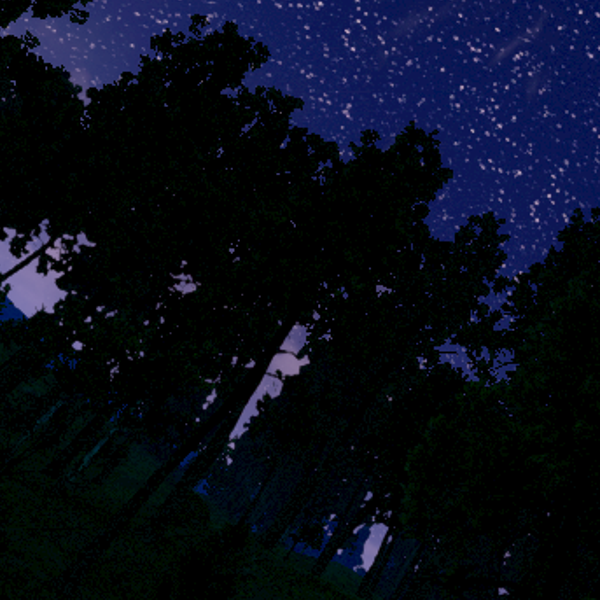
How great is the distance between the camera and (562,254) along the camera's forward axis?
2037 inches

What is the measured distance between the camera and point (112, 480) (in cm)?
6656

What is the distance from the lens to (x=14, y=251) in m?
68.9

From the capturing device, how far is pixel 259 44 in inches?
1485
